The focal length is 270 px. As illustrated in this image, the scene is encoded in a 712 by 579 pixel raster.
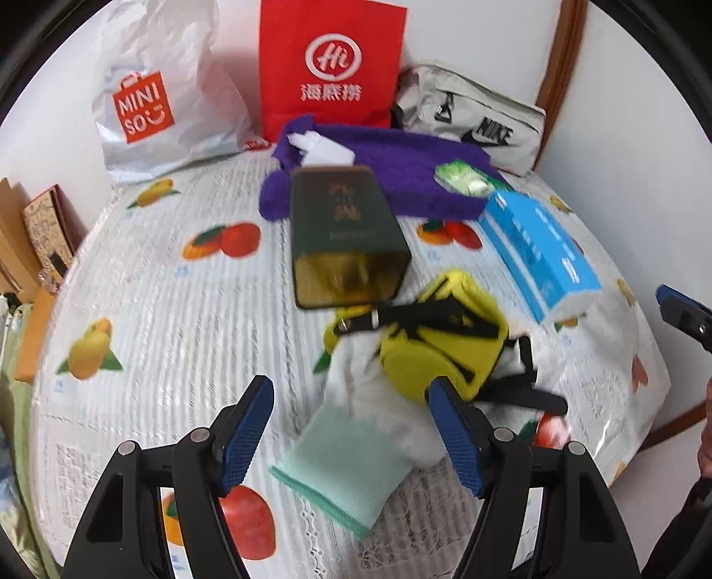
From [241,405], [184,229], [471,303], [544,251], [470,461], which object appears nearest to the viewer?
[470,461]

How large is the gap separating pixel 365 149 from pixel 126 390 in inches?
17.52

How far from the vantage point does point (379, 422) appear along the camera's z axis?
0.16 m

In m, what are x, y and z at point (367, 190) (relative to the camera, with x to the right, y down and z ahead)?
(0.013, -0.098, 0.210)

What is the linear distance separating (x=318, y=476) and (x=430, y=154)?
19.11 inches

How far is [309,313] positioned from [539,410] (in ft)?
0.67

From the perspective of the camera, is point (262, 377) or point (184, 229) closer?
point (262, 377)

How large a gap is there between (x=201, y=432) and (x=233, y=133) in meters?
0.42

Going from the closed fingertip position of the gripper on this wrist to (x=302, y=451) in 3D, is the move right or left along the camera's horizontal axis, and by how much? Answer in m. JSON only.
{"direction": "left", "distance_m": 0.029}

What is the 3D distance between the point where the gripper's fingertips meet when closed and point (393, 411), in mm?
51

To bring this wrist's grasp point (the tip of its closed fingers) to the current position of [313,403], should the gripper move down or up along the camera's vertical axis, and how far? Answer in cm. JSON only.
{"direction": "down", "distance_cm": 2.7}

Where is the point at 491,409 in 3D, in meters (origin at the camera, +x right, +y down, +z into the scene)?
(0.106, 0.076, 0.178)

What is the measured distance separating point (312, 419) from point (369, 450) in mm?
40

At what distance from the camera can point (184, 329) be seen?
189mm

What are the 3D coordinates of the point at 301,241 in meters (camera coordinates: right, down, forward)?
(-0.033, -0.044, 0.171)

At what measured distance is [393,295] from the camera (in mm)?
218

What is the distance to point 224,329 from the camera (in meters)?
0.20

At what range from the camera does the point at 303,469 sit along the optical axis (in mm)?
139

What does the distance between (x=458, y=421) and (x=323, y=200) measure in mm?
175

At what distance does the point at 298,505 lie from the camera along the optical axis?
133 mm

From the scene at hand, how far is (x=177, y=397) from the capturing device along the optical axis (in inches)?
6.23

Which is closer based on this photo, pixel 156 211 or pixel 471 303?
pixel 471 303

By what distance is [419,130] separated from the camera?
1.372 feet

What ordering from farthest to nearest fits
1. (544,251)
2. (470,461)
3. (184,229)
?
(184,229), (544,251), (470,461)

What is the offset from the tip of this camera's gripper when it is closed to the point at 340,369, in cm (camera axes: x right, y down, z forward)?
(-0.7, 0.4, 4.3)

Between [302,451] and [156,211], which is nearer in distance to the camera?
[302,451]

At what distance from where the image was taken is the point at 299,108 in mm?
355
